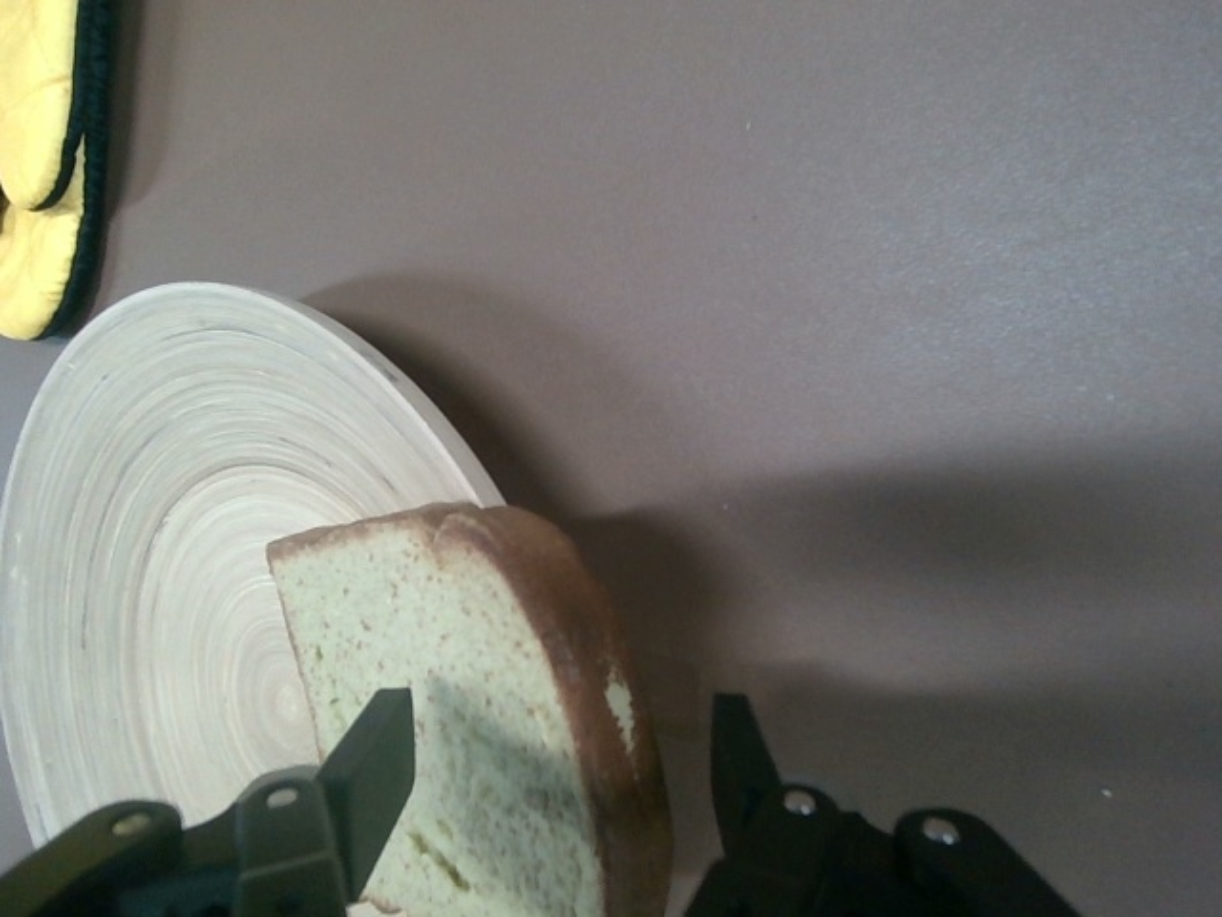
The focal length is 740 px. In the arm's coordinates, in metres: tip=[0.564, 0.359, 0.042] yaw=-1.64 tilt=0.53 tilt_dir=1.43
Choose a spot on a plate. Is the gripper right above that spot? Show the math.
Plate: at (155, 497)
Where the gripper would land: (567, 730)
Gap right in the picture ≈ -0.202 m
Gap up in the picture ≈ 0.038 m
Picture right, in the arm's axes = (cos(yaw), sin(yaw)) = (cos(-1.64), sin(-1.64)) = (-0.069, -0.998)
Picture up, in the arm's axes = (-sin(yaw), cos(yaw)) = (0.998, -0.069)
Move = gap right × picture right + gap up × picture up = -0.202 × (-0.069, -0.998) + 0.038 × (0.998, -0.069) = (0.052, 0.199) m
New position = tip + move = (0.564, 0.359) + (0.052, 0.199) = (0.616, 0.558) m
Length of the move = √(0.052² + 0.199²) = 0.206 m
Lined up (within 0.02 m)? 0.206 ≥ 0.02, so no
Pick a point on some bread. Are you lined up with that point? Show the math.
Bread: at (478, 686)
Where the gripper would land: (567, 730)
Gap right in the picture ≈ -0.012 m
Gap up in the picture ≈ 0.013 m
Picture right, in the arm's axes = (cos(yaw), sin(yaw)) = (cos(-1.64), sin(-1.64)) = (-0.069, -0.998)
Picture up, in the arm's axes = (-sin(yaw), cos(yaw)) = (0.998, -0.069)
Move = gap right × picture right + gap up × picture up = -0.012 × (-0.069, -0.998) + 0.013 × (0.998, -0.069) = (0.014, 0.011) m
New position = tip + move = (0.564, 0.359) + (0.014, 0.011) = (0.578, 0.370) m
Length of the move = √(0.014² + 0.011²) = 0.018 m
Lined up (within 0.02 m)? 0.018 < 0.02, so yes
